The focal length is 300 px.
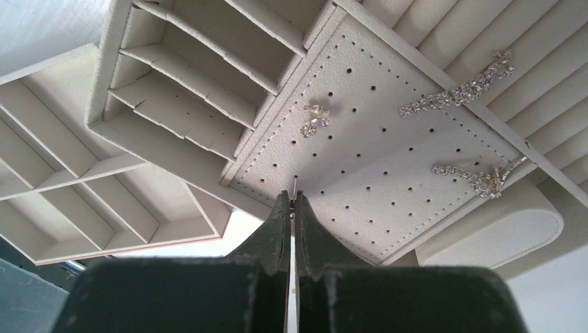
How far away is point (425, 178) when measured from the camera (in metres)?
0.141

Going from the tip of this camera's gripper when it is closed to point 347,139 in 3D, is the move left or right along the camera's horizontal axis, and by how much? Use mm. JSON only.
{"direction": "right", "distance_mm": 24}

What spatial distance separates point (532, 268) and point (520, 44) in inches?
4.56

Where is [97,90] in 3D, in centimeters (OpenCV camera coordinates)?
(-8.1, -3.1, 12.0)

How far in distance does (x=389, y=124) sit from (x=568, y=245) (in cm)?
11.1

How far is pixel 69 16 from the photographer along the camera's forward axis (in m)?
0.185

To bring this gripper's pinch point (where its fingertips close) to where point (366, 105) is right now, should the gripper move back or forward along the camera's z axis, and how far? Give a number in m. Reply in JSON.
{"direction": "back", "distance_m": 0.026}

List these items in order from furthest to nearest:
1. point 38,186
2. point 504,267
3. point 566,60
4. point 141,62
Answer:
point 38,186 → point 504,267 → point 141,62 → point 566,60

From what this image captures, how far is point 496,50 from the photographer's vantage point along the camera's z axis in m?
0.109

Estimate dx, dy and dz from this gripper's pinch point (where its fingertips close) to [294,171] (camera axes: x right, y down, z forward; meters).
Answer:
(0.001, -0.015, -0.003)

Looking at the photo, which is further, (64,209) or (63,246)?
(63,246)

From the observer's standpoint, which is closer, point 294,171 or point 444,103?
point 444,103

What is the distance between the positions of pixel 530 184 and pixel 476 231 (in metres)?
0.034

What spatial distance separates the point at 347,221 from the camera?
0.163 metres

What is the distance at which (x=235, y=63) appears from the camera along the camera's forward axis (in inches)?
4.43

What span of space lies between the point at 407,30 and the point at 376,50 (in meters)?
0.014

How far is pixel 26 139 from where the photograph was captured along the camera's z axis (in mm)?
240

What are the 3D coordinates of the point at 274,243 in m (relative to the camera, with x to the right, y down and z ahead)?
(-0.006, 0.022, 0.085)

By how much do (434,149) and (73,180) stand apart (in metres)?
0.257

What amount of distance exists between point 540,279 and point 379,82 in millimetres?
308

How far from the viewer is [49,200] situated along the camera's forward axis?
250 millimetres

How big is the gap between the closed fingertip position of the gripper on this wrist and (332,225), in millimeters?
30

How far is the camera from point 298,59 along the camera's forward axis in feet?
0.366

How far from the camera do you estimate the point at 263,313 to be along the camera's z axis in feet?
0.130

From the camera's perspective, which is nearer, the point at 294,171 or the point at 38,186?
the point at 294,171

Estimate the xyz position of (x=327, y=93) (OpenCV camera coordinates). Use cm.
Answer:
(1.3, -3.0, 12.1)

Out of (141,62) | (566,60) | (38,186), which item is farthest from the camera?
(38,186)
